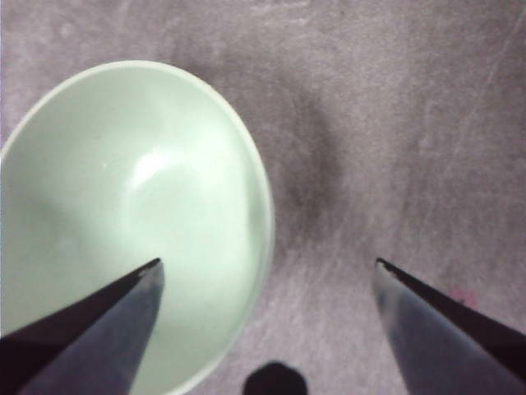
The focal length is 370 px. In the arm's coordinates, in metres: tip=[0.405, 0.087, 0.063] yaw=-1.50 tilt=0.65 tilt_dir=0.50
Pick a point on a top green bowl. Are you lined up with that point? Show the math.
Top green bowl: pixel (132, 166)
Spot straight below the gripper: (269, 267)
Error right in the image ~ -0.088 m
Error up in the image ~ 0.054 m
Image right, in the arm's axes = (cos(yaw), sin(yaw)) = (cos(-1.50), sin(-1.50)) = (0.071, -0.997)
Image up, in the arm's axes = (-sin(yaw), cos(yaw)) = (0.997, 0.071)
Move = error right * image right + error up * image up = -0.088 * (0.071, -0.997) + 0.054 * (0.997, 0.071) = (0.048, 0.092) m
Goal = tip + move = (0.405, 0.087) + (0.048, 0.092) = (0.453, 0.179) m
Length of the move = sqrt(0.048**2 + 0.092**2) = 0.104 m
Lined up (within 0.02 m)? 0.104 >= 0.02, so no
